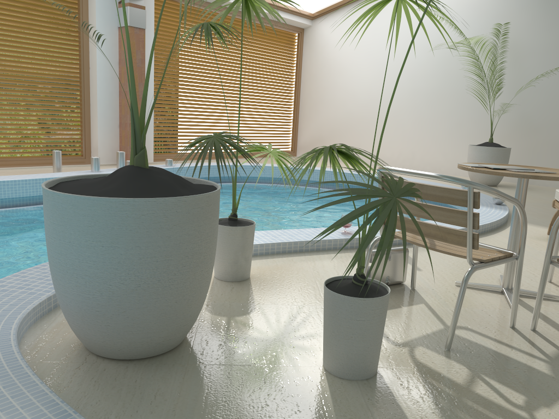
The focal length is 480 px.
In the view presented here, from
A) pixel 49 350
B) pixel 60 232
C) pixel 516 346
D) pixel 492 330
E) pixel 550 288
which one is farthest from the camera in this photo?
pixel 550 288

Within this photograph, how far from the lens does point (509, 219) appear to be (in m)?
5.15

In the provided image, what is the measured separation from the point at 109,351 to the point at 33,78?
682 cm

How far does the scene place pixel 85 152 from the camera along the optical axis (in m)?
7.86

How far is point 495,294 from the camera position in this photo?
2.77 m

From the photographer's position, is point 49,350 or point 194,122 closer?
point 49,350

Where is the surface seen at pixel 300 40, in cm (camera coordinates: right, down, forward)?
(49, -398, 1137)

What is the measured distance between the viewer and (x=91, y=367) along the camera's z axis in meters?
1.76

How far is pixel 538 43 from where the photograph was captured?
27.0 feet

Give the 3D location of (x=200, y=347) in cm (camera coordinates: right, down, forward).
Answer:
(-32, 56, 195)

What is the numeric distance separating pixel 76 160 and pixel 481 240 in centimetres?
626

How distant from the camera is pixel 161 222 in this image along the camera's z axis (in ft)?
5.35

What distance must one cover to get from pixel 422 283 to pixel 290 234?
3.51ft

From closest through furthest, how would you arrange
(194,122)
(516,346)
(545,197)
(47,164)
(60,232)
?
(60,232)
(516,346)
(545,197)
(47,164)
(194,122)

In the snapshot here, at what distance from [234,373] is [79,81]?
23.9ft

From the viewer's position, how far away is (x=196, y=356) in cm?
188

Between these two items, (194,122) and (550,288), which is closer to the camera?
(550,288)

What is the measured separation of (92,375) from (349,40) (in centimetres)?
1016

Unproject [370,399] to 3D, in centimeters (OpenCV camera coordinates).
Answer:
(31, 65, 166)

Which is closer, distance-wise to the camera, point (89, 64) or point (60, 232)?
point (60, 232)

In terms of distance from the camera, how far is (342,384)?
5.70 feet

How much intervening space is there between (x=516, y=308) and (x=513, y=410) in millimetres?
769

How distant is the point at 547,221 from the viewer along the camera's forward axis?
515 centimetres
